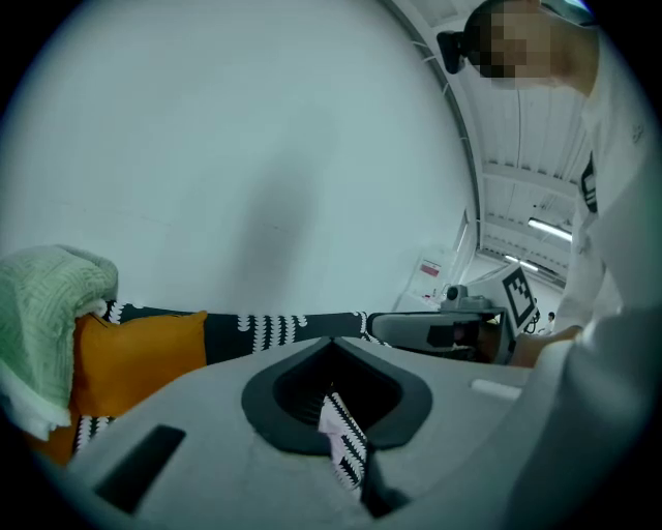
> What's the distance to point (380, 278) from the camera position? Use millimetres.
That's 1041 mm.
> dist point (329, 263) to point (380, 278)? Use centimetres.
approx 47.4 cm
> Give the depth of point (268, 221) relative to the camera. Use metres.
Depth: 0.510 m.
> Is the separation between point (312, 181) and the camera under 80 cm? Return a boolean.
True
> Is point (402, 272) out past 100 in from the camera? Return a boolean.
False
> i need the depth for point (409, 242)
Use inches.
Maybe 44.0 in.
